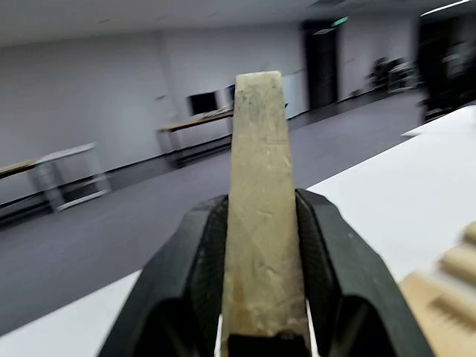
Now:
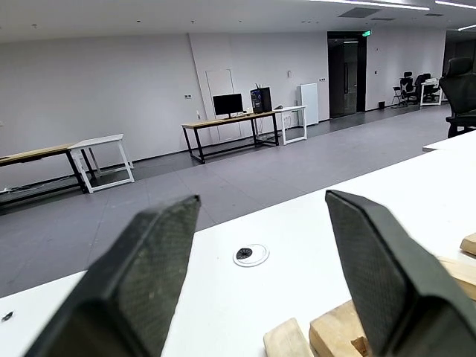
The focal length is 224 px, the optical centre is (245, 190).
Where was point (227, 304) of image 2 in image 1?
hidden
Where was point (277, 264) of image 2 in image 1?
hidden
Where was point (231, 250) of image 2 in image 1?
hidden
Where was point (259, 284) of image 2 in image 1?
hidden
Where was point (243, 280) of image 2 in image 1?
hidden
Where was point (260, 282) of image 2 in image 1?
hidden
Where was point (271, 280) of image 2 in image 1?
hidden
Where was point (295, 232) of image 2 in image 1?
hidden
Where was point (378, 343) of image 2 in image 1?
on the gripper
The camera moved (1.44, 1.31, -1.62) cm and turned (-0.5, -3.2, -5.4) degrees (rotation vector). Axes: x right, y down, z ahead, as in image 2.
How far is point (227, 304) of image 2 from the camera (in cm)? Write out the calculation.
In image 1: hidden, so can't triangulate
Estimated depth ~ 28.1 cm
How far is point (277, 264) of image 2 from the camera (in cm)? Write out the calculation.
In image 1: hidden, so can't triangulate
Estimated depth ~ 33.5 cm
